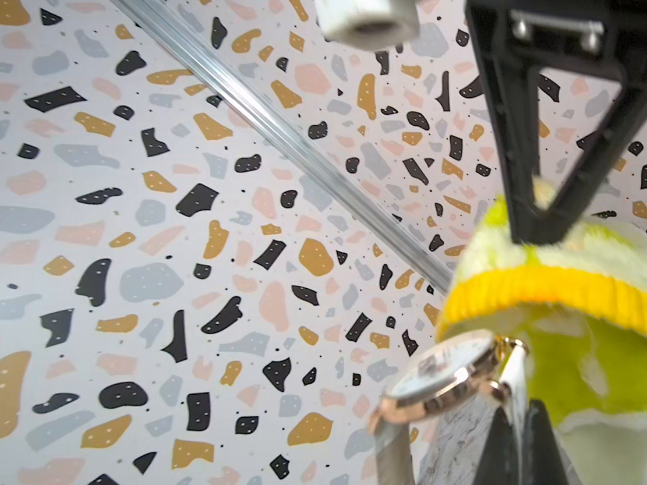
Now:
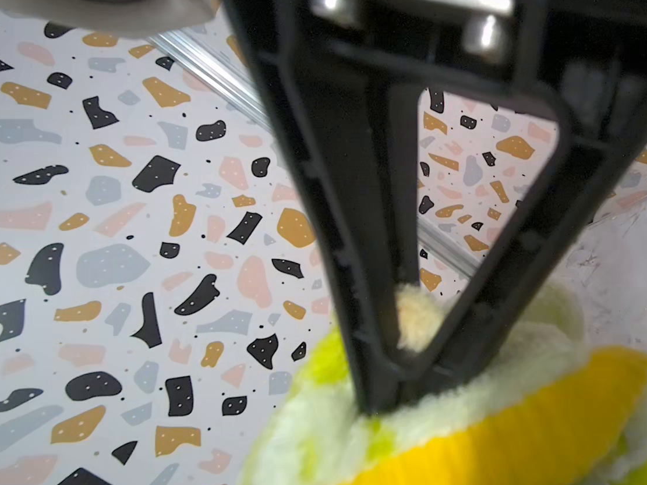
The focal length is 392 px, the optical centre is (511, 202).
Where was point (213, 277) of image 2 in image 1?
[238, 299]
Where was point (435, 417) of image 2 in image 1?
moved
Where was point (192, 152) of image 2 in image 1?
[230, 182]
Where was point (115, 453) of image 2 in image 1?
[136, 463]
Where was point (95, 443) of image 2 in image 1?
[119, 451]
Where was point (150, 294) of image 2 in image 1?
[181, 312]
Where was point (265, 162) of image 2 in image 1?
[293, 194]
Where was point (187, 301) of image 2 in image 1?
[213, 320]
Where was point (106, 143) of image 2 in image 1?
[157, 170]
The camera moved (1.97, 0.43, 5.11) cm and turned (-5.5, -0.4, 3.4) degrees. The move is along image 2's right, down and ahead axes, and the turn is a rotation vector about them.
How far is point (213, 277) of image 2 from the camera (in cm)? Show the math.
Match in image 1: (238, 299)
Lens distortion: small, but non-square pixels can throw off triangulation
Estimated depth: about 53.4 cm
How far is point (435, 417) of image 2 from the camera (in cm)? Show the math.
Match in image 1: it moved, so can't triangulate
Estimated depth: about 6.5 cm
